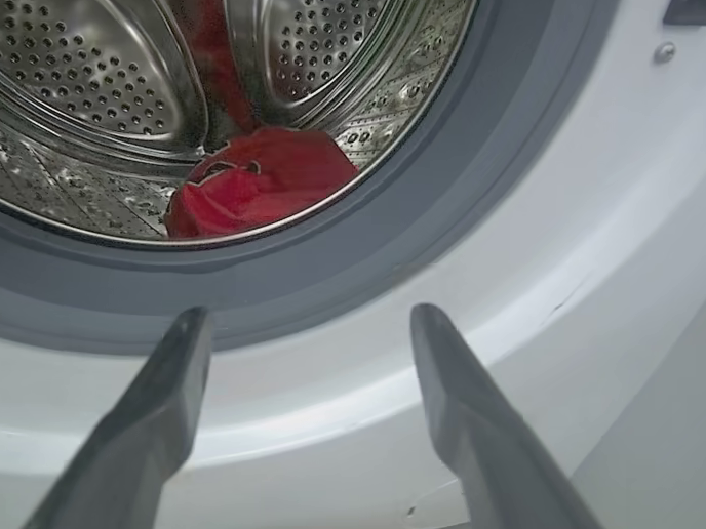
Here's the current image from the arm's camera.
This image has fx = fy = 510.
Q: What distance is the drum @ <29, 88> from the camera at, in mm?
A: It's roughly 517 mm from the lens.
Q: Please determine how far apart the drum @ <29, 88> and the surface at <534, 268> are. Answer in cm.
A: About 53.6 cm apart.
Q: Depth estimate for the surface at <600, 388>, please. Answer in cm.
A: It's 35.7 cm away.
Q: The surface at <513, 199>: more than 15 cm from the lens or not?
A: yep
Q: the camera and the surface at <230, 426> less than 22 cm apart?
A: nope
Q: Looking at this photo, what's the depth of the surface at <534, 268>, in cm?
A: 28.4 cm.
